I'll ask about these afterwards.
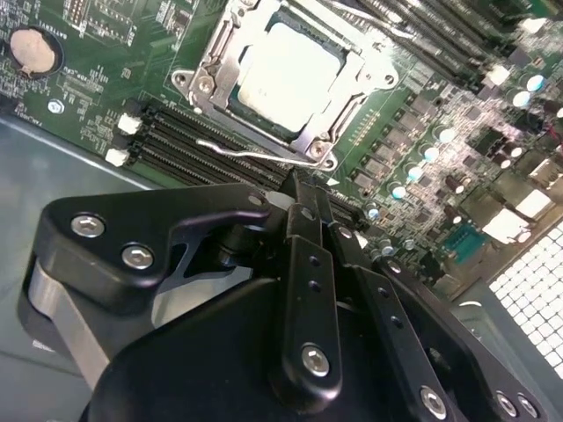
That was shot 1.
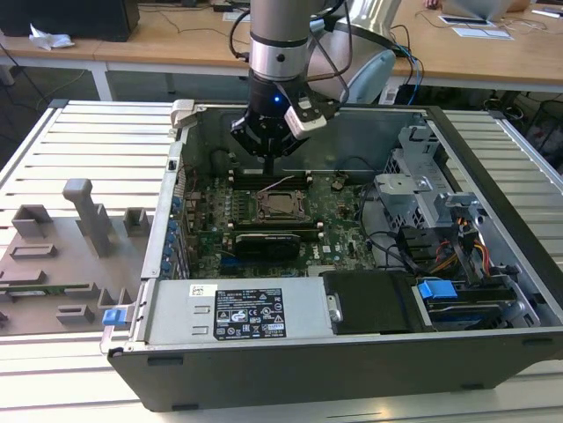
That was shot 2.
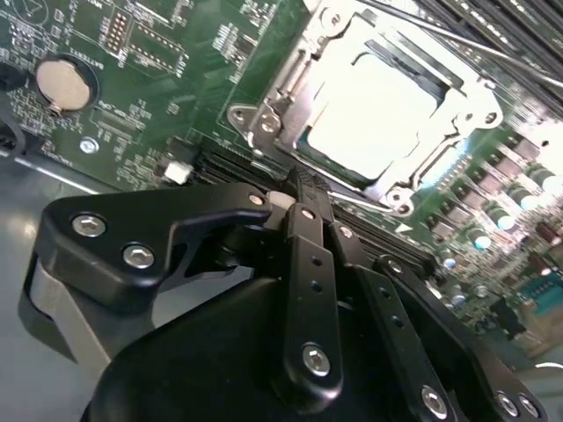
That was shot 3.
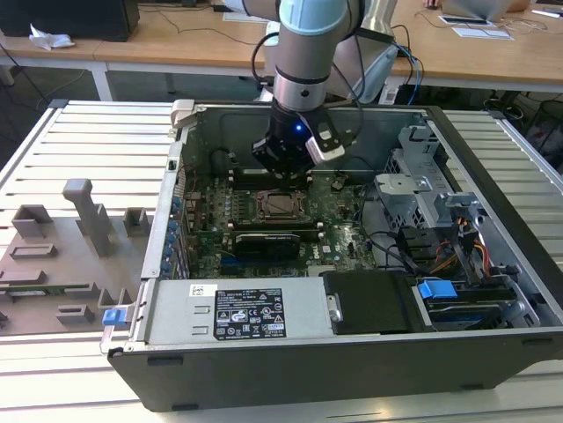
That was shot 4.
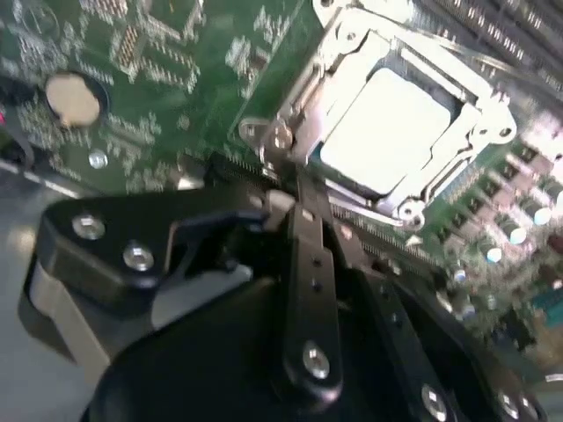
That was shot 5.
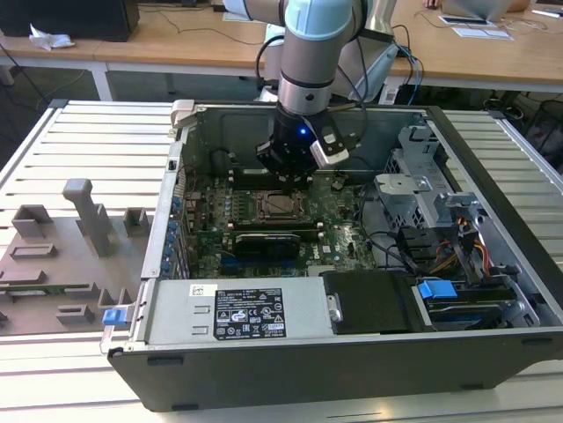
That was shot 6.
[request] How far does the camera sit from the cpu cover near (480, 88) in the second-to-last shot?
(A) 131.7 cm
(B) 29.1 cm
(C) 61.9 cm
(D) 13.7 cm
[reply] (D) 13.7 cm
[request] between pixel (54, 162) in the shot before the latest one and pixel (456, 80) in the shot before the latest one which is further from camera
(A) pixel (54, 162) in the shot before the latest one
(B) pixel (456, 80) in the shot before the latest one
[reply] (A) pixel (54, 162) in the shot before the latest one
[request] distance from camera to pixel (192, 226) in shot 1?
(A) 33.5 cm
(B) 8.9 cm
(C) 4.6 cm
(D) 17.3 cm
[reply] (B) 8.9 cm
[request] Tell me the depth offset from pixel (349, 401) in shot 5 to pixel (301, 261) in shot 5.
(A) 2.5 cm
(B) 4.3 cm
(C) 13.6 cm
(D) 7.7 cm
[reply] (A) 2.5 cm
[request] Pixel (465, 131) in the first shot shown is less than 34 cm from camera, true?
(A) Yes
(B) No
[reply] (A) Yes
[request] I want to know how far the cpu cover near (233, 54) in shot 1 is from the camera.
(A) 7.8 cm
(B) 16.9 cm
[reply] (B) 16.9 cm
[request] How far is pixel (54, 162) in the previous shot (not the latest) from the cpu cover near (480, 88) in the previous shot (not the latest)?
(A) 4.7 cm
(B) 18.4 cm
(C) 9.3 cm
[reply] (B) 18.4 cm
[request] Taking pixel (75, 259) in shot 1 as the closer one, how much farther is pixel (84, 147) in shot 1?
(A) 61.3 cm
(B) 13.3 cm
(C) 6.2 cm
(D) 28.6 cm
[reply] (B) 13.3 cm
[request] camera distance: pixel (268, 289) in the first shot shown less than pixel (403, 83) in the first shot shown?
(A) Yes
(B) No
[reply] (A) Yes
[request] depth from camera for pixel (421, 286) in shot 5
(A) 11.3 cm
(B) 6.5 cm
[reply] (A) 11.3 cm
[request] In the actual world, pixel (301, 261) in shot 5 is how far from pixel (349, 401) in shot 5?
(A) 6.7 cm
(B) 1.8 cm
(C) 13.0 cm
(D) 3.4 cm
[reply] (D) 3.4 cm
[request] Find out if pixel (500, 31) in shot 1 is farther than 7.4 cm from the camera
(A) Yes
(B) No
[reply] (A) Yes
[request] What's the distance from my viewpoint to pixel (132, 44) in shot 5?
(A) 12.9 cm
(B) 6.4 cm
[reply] (A) 12.9 cm
